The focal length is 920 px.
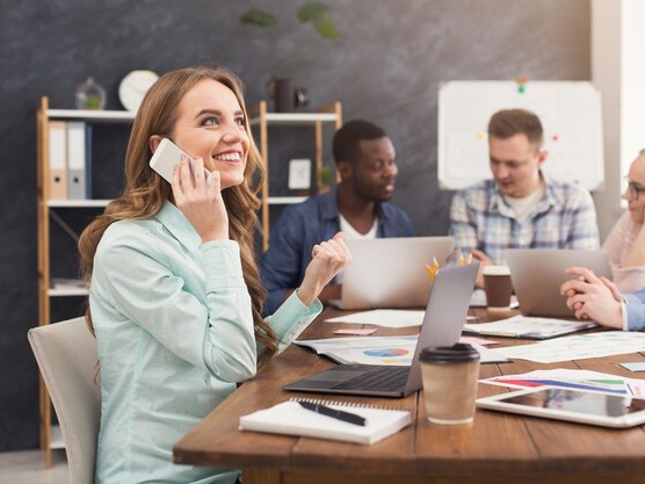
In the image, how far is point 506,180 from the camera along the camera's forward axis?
3632 mm

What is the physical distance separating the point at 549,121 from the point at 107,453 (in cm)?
333

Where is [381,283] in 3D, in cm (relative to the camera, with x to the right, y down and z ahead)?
(18, 13, 283)

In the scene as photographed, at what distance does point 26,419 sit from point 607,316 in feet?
10.3

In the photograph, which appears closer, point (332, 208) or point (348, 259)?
point (348, 259)

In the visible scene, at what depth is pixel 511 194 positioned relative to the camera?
12.1ft

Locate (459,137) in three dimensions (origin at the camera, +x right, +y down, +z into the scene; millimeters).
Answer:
(666, -506, 4457)

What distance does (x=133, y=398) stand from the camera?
62.4 inches

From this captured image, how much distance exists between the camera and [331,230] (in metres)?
3.69

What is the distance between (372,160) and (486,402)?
8.60 ft

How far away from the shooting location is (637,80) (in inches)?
171

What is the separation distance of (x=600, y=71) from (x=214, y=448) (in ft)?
12.9

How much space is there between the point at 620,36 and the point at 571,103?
38cm

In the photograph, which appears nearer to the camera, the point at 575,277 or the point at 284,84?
the point at 575,277

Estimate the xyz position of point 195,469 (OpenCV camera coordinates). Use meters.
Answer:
(-0.21, 0.38, 1.54)

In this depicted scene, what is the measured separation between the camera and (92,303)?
166 cm

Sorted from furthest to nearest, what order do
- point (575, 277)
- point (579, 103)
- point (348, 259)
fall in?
point (579, 103)
point (575, 277)
point (348, 259)

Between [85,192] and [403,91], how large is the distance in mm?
1645

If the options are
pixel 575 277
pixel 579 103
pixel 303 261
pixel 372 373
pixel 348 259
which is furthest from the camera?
pixel 579 103

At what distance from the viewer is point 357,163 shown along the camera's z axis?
12.7ft

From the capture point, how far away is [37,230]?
4432 mm

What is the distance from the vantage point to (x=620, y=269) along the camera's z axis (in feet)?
9.76

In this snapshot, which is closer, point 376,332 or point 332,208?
point 376,332
